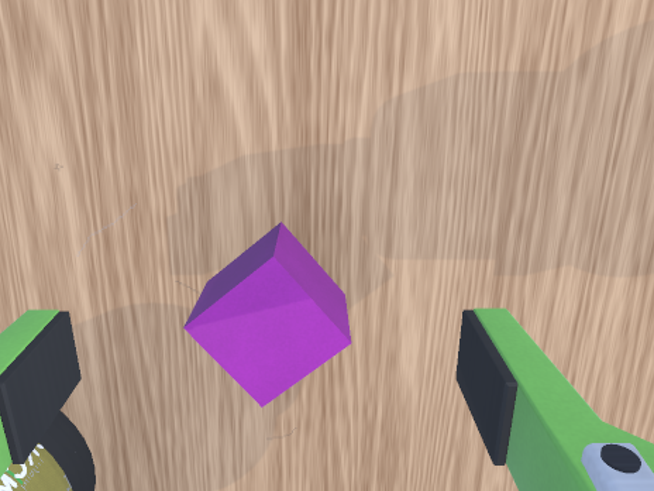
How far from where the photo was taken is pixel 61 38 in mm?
132

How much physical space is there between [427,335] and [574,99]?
3.08 inches

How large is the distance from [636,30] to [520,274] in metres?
0.07

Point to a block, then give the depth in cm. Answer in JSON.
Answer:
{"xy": [271, 316], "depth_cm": 12.6}

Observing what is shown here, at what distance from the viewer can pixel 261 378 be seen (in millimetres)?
132

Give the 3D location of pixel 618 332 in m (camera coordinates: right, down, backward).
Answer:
(0.088, 0.026, -0.163)

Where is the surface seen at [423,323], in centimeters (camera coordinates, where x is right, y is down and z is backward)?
(2.9, 2.4, -16.1)

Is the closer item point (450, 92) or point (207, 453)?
point (450, 92)

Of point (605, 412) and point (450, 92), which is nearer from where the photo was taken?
point (450, 92)

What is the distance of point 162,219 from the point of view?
5.85 inches

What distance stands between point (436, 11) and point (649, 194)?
79 mm

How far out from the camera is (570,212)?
0.494 ft

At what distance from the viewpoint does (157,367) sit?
0.539ft

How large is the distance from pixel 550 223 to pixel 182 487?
148 mm

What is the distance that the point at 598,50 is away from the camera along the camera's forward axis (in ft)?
0.45

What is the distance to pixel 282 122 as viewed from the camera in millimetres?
140

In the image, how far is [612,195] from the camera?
0.490ft
